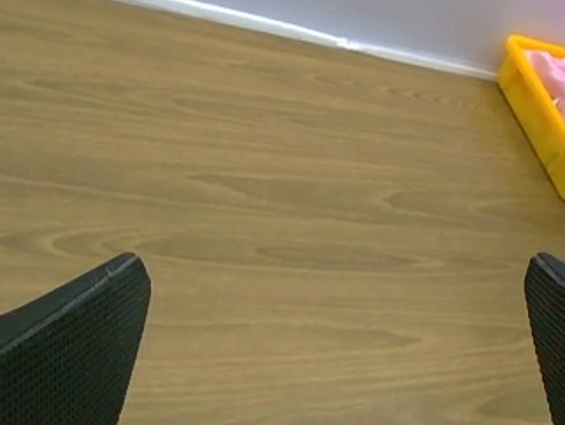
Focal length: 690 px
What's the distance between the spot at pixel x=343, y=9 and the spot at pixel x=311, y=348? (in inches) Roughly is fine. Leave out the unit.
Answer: 17
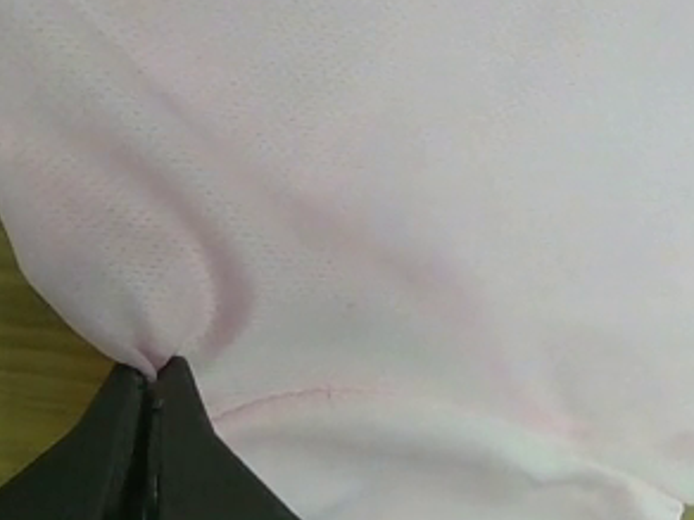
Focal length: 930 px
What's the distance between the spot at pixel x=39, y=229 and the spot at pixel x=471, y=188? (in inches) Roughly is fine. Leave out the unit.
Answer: 3
